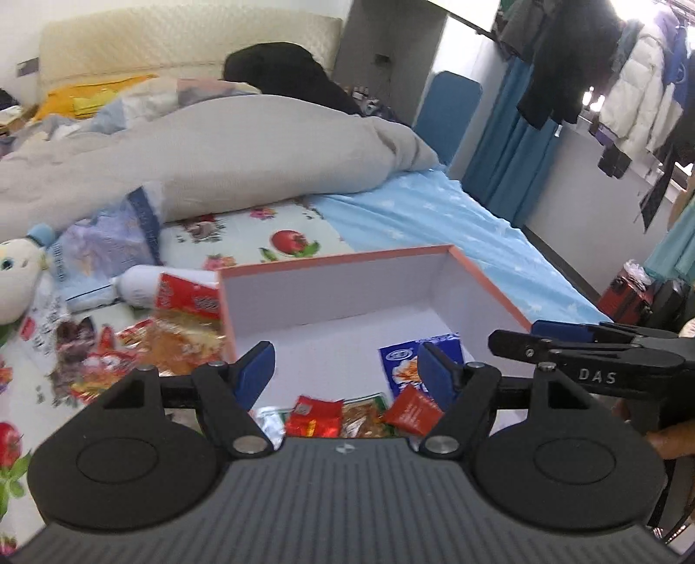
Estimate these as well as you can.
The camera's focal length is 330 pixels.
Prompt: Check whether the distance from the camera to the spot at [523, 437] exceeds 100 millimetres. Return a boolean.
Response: false

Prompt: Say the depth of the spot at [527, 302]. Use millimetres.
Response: 592 millimetres

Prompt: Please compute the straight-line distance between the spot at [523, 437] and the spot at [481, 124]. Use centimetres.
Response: 255.9 centimetres

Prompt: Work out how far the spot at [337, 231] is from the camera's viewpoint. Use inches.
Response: 24.7 inches

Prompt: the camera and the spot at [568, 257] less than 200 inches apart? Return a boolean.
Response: true

